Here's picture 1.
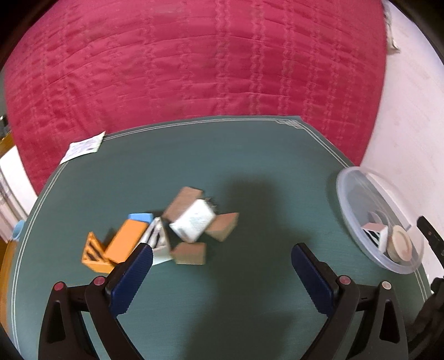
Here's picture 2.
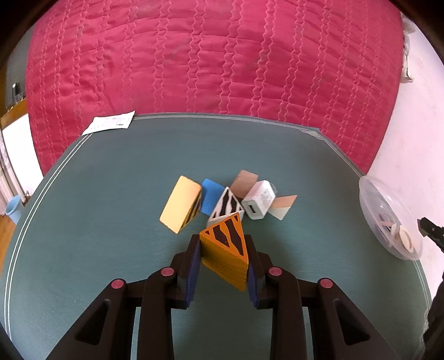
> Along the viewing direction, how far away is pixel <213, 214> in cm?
16.8 cm
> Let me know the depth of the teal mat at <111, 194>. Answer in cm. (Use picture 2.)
20.5 cm
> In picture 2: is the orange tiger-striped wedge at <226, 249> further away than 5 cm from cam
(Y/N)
Y
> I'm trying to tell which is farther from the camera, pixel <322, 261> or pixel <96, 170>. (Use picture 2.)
pixel <96, 170>
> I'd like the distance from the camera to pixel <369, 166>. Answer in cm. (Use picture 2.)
69.8 cm
